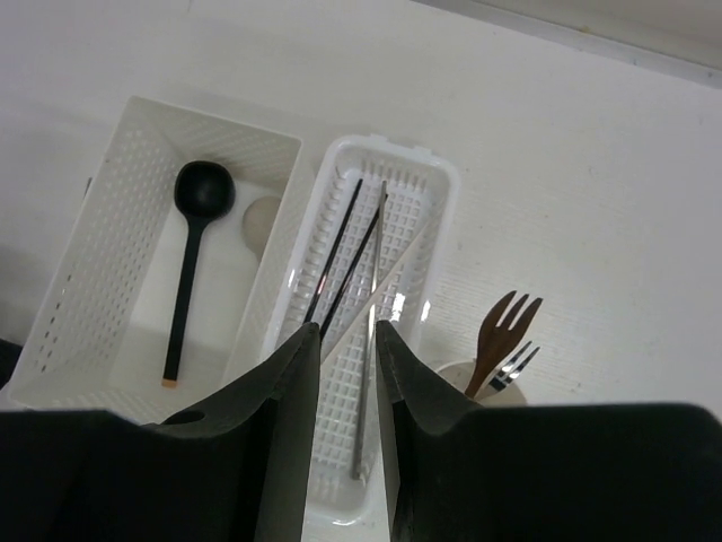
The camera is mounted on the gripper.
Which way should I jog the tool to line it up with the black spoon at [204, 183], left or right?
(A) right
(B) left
B
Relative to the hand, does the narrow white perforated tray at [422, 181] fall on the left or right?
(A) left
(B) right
B
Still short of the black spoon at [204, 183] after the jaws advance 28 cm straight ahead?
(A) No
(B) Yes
A
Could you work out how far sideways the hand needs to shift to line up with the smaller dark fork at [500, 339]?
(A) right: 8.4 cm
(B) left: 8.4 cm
A
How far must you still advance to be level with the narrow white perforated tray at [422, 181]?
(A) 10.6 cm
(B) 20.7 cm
B
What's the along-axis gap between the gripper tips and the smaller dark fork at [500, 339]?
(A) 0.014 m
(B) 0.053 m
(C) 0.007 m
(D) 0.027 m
B
